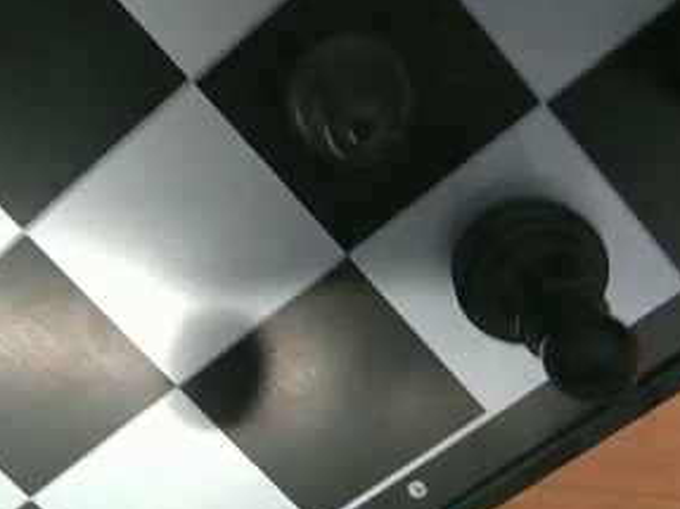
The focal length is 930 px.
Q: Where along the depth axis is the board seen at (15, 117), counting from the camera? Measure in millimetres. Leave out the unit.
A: 119
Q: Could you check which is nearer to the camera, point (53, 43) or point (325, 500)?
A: point (53, 43)
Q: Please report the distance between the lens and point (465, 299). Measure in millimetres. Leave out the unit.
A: 126
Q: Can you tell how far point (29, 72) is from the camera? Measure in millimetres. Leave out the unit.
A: 117
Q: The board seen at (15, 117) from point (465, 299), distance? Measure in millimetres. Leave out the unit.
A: 64
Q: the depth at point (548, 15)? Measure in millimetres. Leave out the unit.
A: 119
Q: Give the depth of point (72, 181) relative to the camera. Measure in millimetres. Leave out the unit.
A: 122
